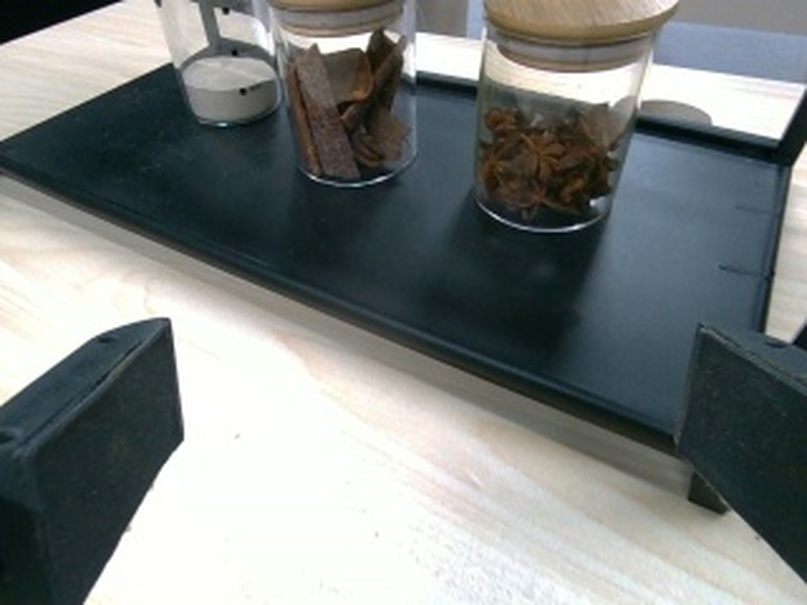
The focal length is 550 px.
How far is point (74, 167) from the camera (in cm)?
30.1
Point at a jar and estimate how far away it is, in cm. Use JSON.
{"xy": [571, 46], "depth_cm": 18.3}
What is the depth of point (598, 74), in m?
0.191
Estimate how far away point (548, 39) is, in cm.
18.3
